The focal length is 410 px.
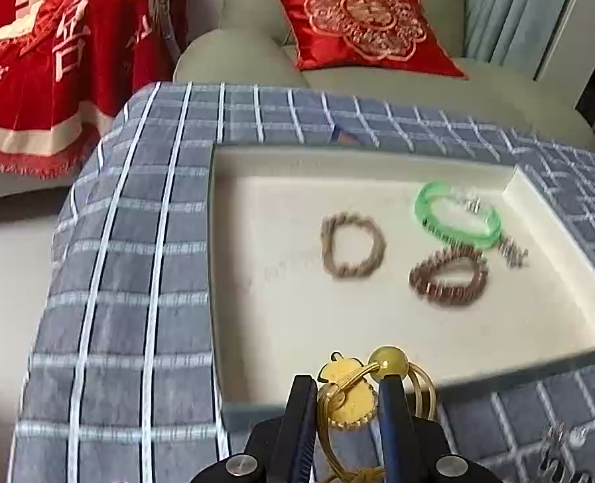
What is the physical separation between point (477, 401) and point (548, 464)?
0.199 ft

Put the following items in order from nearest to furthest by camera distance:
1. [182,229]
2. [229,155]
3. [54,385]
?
[54,385] → [182,229] → [229,155]

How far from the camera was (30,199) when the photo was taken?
1067 millimetres

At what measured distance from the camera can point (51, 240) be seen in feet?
3.21

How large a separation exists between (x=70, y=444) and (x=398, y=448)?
170 millimetres

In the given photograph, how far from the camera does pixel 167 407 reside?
18.9 cm

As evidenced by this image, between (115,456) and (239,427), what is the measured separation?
0.215 feet

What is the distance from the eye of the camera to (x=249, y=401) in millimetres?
193

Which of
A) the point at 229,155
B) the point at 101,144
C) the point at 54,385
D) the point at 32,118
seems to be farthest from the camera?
the point at 32,118

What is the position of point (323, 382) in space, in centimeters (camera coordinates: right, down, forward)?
(0.8, 4.6, 12.7)

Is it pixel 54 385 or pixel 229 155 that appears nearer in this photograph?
pixel 54 385

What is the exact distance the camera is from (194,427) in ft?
0.60

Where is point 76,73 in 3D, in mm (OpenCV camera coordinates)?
(-447, -341, 686)

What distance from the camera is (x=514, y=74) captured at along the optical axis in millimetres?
985

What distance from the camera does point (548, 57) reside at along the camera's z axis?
106.7 centimetres

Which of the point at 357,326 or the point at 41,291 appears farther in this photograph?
the point at 41,291

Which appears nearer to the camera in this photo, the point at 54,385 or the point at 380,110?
the point at 54,385

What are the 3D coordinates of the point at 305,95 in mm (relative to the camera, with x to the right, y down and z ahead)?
(6, -174, 467)

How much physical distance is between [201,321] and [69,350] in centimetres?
8.1

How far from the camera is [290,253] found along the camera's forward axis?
270 mm

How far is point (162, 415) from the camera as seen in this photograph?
18.6cm

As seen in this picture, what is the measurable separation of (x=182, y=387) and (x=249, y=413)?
0.06 metres

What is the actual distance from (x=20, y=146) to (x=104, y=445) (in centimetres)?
84.4
